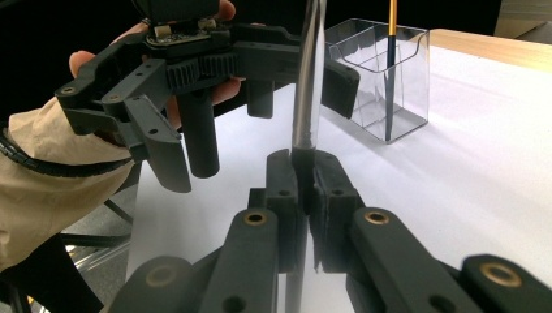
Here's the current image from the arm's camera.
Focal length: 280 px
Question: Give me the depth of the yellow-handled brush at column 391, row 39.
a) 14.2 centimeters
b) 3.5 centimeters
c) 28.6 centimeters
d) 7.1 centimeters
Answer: c)

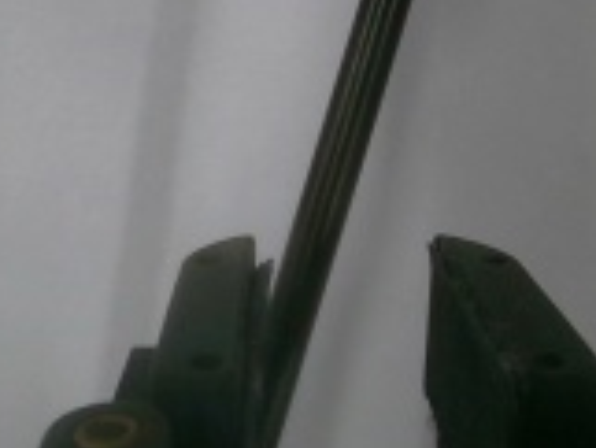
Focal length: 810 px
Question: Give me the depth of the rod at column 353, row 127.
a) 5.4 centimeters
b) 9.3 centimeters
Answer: b)

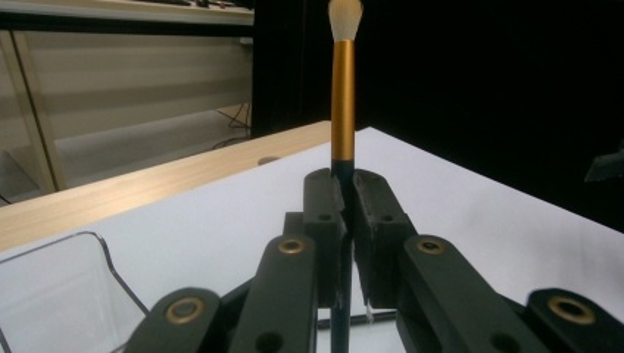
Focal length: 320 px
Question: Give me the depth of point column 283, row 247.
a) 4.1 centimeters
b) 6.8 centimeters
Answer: b)

